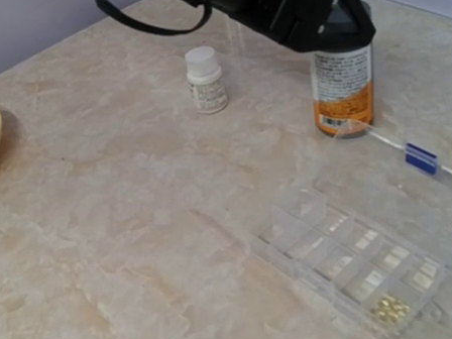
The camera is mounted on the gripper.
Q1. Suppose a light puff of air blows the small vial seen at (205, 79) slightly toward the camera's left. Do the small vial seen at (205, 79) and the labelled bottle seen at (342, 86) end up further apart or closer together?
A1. further apart

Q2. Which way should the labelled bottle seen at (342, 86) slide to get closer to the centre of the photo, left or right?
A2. left

